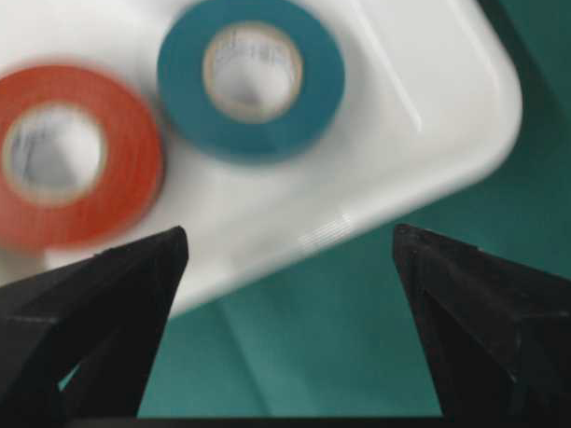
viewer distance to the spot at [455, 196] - 24.8 centimeters
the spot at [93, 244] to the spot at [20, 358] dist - 14.0 centimeters
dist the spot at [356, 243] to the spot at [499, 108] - 7.3 centimeters
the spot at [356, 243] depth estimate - 24.1 centimeters
